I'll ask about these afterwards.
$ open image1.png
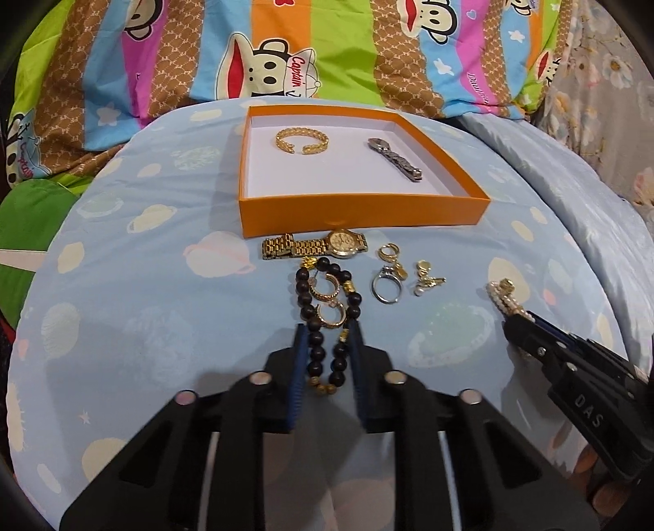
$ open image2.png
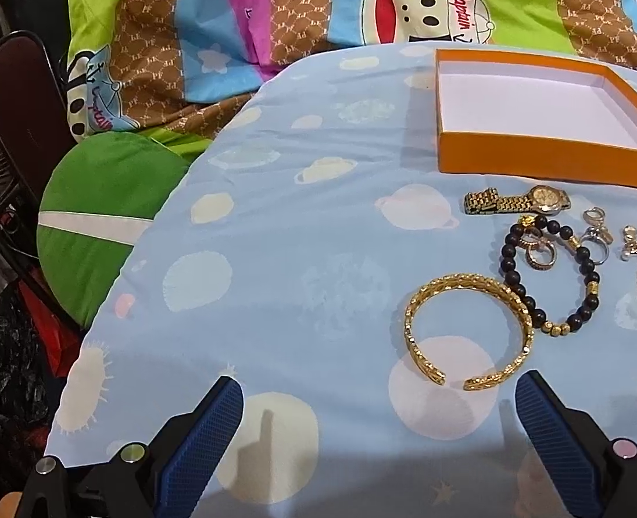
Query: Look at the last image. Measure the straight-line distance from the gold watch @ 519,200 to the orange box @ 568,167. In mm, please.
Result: 47 millimeters
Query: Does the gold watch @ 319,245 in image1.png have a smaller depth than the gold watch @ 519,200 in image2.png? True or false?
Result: true
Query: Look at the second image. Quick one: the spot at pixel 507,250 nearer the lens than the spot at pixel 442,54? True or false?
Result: true
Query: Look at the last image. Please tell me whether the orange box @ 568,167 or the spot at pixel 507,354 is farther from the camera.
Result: the orange box @ 568,167
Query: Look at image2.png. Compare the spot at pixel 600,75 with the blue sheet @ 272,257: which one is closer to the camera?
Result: the blue sheet @ 272,257
